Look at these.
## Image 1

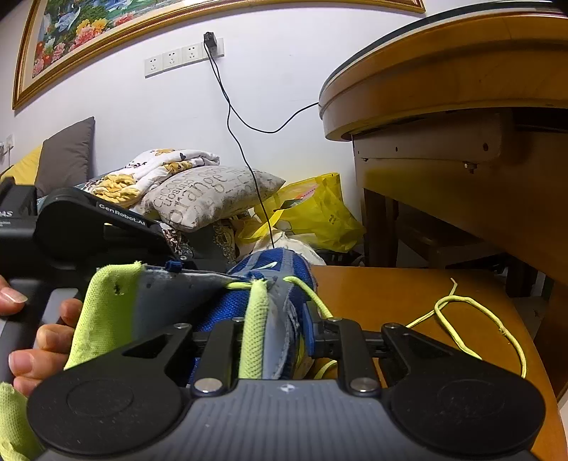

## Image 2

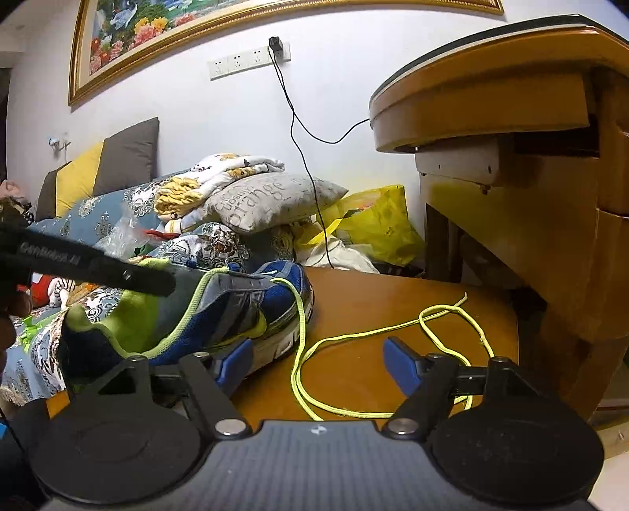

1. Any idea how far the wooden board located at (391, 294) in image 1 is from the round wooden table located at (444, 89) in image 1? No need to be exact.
The round wooden table located at (444, 89) in image 1 lies at a distance from the wooden board located at (391, 294) in image 1 of about 9 inches.
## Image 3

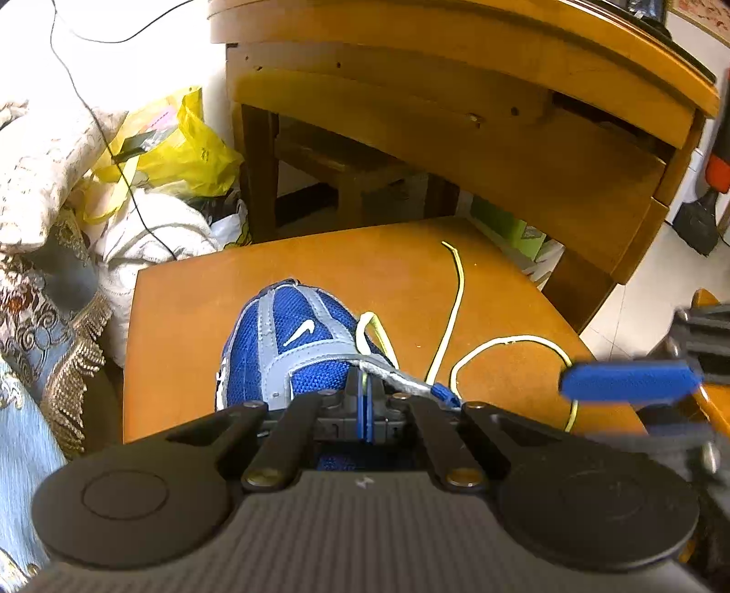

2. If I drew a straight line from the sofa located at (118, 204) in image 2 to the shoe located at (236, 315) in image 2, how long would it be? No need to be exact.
The estimated distance from the shoe located at (236, 315) in image 2 to the sofa located at (118, 204) in image 2 is 38 inches.
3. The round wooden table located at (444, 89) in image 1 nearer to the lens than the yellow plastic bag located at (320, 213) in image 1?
yes
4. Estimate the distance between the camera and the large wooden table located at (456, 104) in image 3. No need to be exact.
From the lens, the large wooden table located at (456, 104) in image 3 is about 12 inches away.
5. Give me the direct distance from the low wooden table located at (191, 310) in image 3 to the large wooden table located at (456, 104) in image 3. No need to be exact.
The Euclidean distance from the low wooden table located at (191, 310) in image 3 to the large wooden table located at (456, 104) in image 3 measures 13 inches.
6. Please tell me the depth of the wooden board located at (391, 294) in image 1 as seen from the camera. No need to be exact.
The wooden board located at (391, 294) in image 1 has a depth from the camera of 11 inches.
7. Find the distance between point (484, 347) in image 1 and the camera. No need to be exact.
Along the camera's viewing axis, point (484, 347) in image 1 is 7 inches out.
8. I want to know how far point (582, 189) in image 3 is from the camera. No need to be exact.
From where the picture was taken, point (582, 189) in image 3 is about 10 inches away.
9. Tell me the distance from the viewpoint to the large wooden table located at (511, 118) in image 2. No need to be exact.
Seen from the camera, the large wooden table located at (511, 118) in image 2 lies at a depth of 6 inches.
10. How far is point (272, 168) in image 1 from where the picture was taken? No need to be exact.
Seen from the camera, point (272, 168) in image 1 lies at a depth of 38 inches.
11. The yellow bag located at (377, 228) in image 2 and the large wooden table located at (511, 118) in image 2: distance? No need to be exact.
The direct distance between the yellow bag located at (377, 228) in image 2 and the large wooden table located at (511, 118) in image 2 works out to 26 inches.
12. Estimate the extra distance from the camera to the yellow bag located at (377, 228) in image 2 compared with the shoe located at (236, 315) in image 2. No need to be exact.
The distance from the camera to the yellow bag located at (377, 228) in image 2 minus the distance to the shoe located at (236, 315) in image 2 comes out to 24 inches.
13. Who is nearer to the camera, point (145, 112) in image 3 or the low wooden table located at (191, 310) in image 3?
When point (145, 112) in image 3 and the low wooden table located at (191, 310) in image 3 are compared by distance to the camera, the closer is the low wooden table located at (191, 310) in image 3.
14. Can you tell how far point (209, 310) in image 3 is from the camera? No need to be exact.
The distance between the lens and point (209, 310) in image 3 is 11 inches.
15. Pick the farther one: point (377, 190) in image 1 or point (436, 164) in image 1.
Seen from the camera, of point (377, 190) in image 1 and point (436, 164) in image 1 the further one is point (377, 190) in image 1.
